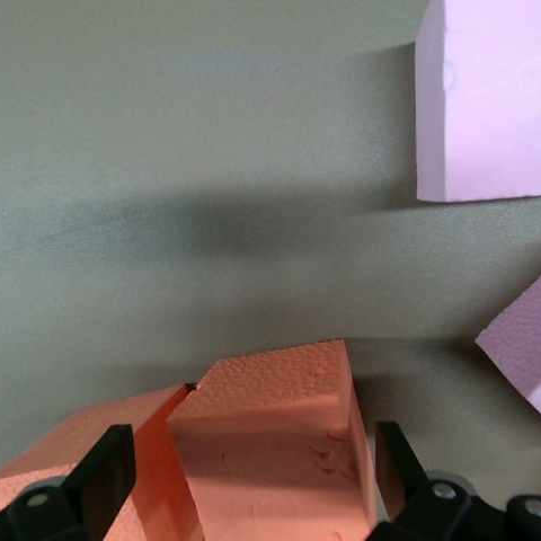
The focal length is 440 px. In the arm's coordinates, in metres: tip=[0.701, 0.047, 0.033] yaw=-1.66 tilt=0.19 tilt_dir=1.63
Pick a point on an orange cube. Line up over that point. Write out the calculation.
Orange cube: pixel (265, 452)
Spot straight below the gripper: (255, 431)
Gap right in the picture: about 0.008 m
Gap up in the picture: about 0.004 m
Picture right, in the arm's axes = (cos(yaw), sin(yaw)) = (cos(-1.66), sin(-1.66)) = (-0.089, -0.996)
Picture up, in the arm's axes = (-sin(yaw), cos(yaw)) = (0.996, -0.089)
Move = gap right * picture right + gap up * picture up = 0.008 * (-0.089, -0.996) + 0.004 * (0.996, -0.089) = (0.003, -0.008) m
Goal = tip + move = (0.701, 0.047) + (0.003, -0.008) = (0.704, 0.039) m
Length of the move = sqrt(0.003^2 + (-0.008)^2) = 0.009 m
Already lined up (within 0.02 m)? 0.009 < 0.02, so yes
